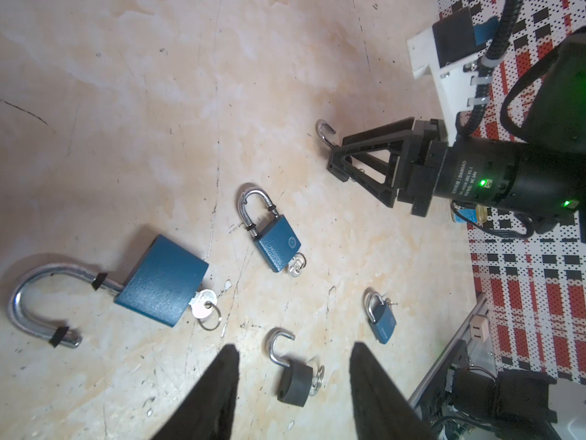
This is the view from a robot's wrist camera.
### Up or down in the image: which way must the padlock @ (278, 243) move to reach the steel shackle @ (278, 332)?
down

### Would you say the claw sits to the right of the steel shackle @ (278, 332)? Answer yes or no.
yes

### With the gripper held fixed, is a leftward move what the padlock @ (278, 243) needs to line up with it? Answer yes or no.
no

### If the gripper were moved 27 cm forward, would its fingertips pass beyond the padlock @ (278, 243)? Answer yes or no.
yes

